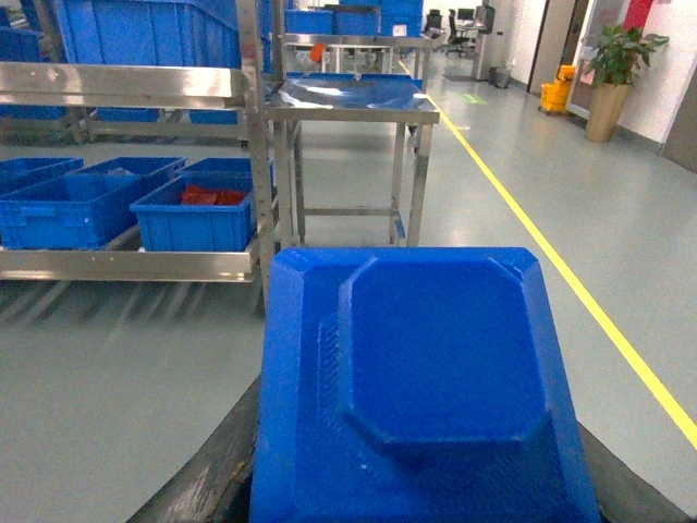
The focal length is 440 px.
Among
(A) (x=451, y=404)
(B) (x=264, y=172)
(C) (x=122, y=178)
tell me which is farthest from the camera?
(C) (x=122, y=178)

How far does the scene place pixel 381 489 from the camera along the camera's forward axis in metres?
0.06

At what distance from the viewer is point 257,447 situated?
0.207ft

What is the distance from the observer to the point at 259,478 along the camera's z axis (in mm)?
61

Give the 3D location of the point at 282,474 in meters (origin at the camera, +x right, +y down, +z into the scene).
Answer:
(-0.010, 0.027, 0.060)

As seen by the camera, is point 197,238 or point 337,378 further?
point 197,238

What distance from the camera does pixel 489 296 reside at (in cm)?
6.7

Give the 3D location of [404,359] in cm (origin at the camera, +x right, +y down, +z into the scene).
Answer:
(0.7, 1.2, 6.2)

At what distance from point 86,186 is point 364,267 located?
81.39 inches

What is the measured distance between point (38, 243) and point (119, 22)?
2.618 ft

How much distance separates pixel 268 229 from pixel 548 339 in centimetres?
151.9

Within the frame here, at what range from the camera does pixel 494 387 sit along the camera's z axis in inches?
2.43

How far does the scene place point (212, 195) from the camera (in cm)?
172.5

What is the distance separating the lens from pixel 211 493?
2.38 inches

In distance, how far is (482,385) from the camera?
0.204 ft

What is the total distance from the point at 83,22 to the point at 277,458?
4.597ft

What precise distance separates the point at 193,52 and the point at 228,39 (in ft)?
0.97

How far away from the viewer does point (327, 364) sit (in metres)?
0.06

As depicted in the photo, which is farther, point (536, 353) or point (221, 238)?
point (221, 238)

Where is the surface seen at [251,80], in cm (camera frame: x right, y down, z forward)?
(-31.0, -56.3, 127.6)

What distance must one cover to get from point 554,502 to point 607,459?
0.02 metres

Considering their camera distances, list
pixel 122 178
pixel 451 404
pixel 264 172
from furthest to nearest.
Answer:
pixel 122 178, pixel 264 172, pixel 451 404

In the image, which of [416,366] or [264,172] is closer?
[416,366]
